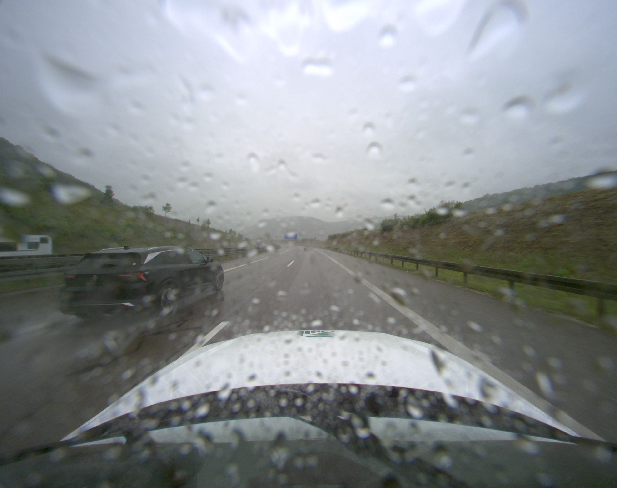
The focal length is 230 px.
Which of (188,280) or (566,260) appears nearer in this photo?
(188,280)

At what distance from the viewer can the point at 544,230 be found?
39.7 feet

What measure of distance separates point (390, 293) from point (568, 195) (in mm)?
15924

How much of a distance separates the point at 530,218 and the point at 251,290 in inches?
662

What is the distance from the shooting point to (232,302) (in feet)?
20.3

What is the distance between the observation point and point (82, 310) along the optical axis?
3224 mm

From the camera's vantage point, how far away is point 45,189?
47620mm

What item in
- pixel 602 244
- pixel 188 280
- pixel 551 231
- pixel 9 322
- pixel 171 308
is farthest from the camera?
pixel 551 231

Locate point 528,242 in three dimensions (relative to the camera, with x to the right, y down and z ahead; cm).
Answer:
(1129, -1, 1210)

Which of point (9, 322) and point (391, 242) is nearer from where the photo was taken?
point (9, 322)

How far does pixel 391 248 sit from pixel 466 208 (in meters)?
9.07

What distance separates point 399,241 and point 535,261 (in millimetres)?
19741

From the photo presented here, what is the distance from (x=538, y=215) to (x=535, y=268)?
6376 mm

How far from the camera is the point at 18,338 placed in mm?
2740

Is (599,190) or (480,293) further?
(599,190)

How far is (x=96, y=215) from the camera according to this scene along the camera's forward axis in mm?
50590

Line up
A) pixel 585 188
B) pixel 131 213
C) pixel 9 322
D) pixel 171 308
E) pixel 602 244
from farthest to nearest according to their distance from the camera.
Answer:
1. pixel 131 213
2. pixel 585 188
3. pixel 602 244
4. pixel 171 308
5. pixel 9 322

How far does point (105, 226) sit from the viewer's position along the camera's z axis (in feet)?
139

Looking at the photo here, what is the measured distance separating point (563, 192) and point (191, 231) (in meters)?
82.4

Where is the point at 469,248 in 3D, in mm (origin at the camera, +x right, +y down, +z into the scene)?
(10592, 381, 15626)

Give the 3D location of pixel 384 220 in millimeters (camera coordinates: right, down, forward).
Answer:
(13430, -4082, 43084)

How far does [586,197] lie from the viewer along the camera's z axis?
41.2 feet

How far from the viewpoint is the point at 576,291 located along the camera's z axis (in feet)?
15.8
